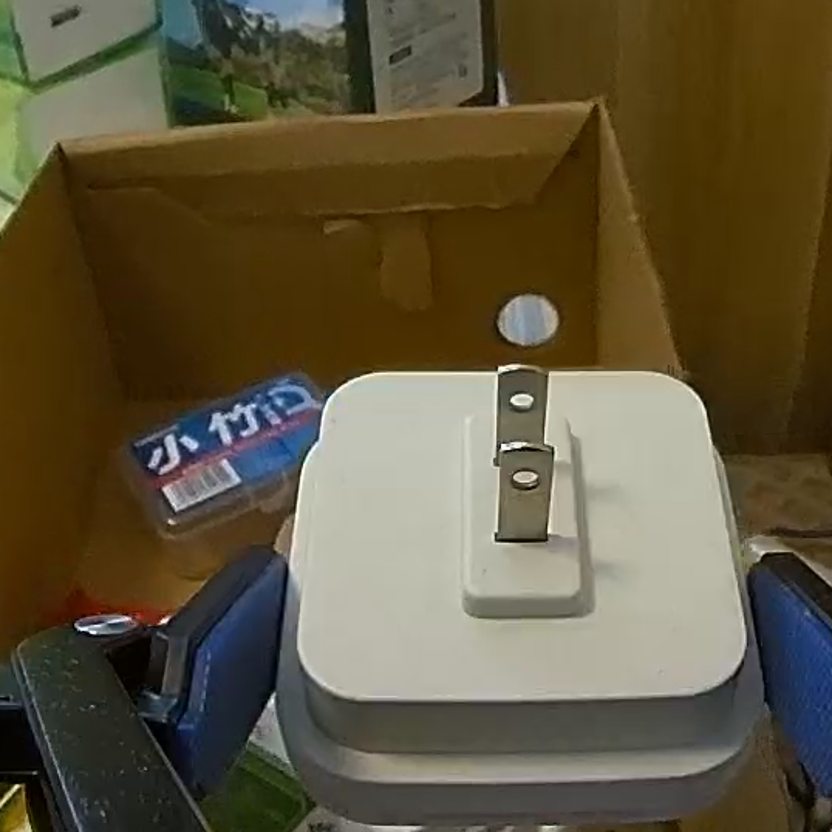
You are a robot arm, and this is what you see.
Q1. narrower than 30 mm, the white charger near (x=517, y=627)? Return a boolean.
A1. False

